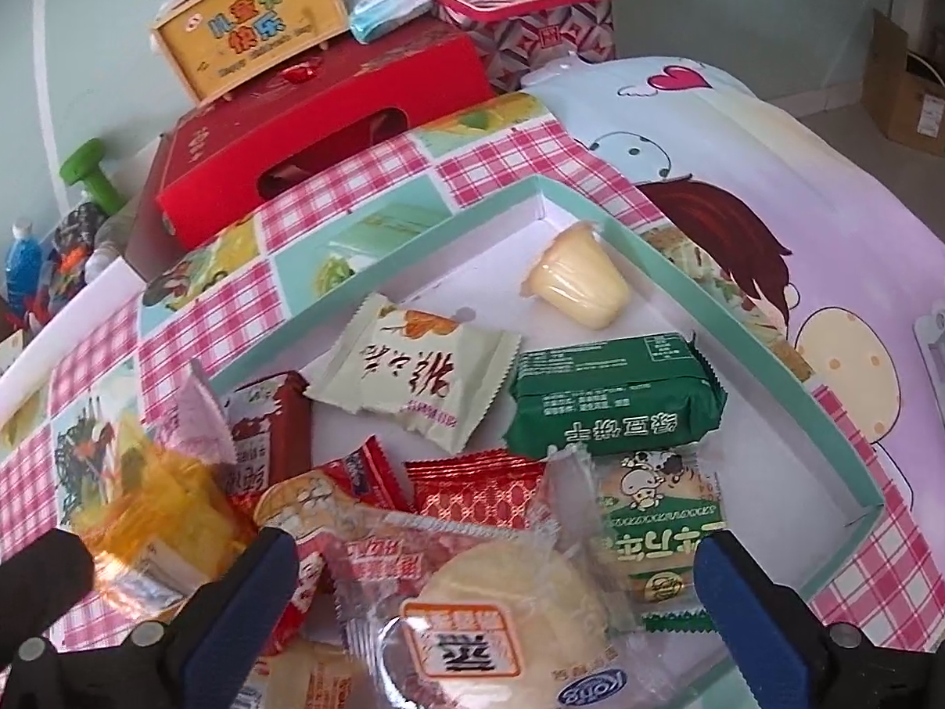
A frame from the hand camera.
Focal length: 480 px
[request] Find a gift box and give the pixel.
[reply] x=328, y=130
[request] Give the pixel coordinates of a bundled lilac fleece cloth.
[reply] Bundled lilac fleece cloth not visible.
